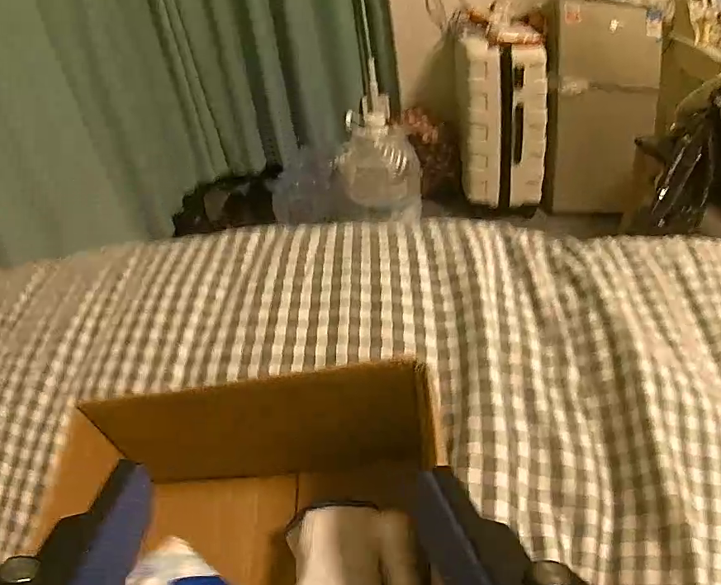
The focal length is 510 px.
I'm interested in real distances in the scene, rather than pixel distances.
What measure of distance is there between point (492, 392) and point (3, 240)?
3.729 ft

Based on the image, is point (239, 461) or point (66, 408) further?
point (66, 408)

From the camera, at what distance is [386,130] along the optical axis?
1503mm

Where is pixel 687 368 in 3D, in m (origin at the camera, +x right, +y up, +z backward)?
(0.280, -0.056, -0.363)

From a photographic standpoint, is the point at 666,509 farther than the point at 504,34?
No

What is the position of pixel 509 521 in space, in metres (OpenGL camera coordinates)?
(0.100, -0.144, -0.296)

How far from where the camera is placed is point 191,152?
6.973ft

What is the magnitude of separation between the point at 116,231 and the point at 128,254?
3.415 ft

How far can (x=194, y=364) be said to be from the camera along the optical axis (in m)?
0.431

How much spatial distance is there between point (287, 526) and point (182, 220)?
181.8cm

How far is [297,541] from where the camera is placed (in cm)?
28.0

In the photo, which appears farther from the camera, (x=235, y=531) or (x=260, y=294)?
(x=260, y=294)

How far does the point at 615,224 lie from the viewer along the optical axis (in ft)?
5.568

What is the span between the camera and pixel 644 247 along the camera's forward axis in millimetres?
503

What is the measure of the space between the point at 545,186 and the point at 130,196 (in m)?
1.466

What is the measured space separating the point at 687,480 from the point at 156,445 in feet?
1.223

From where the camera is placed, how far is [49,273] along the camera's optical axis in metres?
0.589

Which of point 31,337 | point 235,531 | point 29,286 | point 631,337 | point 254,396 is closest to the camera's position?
point 254,396

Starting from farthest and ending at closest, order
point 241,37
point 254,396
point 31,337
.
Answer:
point 241,37 > point 31,337 > point 254,396

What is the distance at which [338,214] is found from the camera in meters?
1.616

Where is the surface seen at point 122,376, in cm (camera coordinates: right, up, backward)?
(-21.8, -7.6, -42.7)

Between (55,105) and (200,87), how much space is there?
0.894 metres

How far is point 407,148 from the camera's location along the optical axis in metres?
1.538
